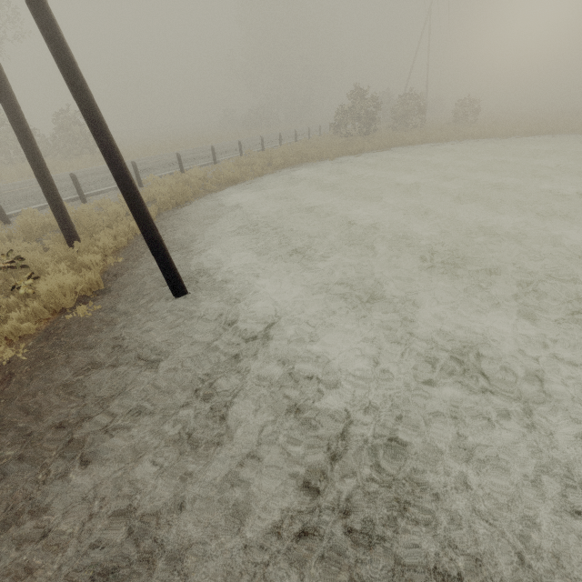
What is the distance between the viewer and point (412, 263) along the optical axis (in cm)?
641

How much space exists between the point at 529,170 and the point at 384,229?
10.5 metres

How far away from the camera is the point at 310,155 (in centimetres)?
1750

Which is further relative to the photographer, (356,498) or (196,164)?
(196,164)

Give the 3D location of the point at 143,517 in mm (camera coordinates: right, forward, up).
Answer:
(-1294, 2549, -1987)

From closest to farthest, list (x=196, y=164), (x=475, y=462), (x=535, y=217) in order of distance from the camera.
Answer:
(x=475, y=462) < (x=535, y=217) < (x=196, y=164)

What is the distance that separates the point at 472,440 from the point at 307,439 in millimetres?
1721

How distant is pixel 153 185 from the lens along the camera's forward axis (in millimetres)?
11477

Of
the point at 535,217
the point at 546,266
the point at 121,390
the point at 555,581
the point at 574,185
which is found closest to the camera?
the point at 555,581

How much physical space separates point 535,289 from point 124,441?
6.88 metres

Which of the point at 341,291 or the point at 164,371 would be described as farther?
the point at 341,291

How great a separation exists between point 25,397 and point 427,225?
911cm

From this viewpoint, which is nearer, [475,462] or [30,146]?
[475,462]

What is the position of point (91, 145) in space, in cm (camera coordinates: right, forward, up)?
(-1523, 2220, 1114)

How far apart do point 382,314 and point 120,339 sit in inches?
167

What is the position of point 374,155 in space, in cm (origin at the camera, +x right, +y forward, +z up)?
(532, 1861, 869)

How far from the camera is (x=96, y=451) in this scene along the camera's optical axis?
10.1 feet

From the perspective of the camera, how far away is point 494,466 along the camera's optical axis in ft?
9.28

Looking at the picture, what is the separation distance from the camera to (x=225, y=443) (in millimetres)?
3100

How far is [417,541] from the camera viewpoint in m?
2.36

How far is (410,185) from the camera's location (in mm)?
12148

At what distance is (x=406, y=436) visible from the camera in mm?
3113
